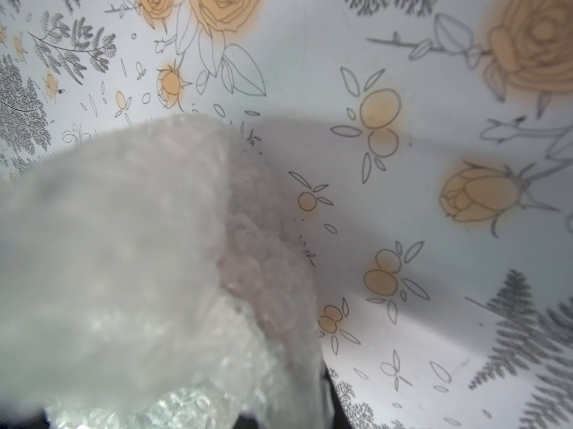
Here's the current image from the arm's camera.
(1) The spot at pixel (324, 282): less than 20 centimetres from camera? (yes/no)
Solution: Yes
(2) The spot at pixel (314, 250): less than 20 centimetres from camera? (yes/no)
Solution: Yes
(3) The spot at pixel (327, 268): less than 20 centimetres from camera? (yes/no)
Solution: Yes
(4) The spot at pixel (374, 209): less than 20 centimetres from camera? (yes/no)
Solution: Yes
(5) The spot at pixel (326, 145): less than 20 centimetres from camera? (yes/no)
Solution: Yes
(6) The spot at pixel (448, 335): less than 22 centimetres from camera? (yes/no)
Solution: Yes
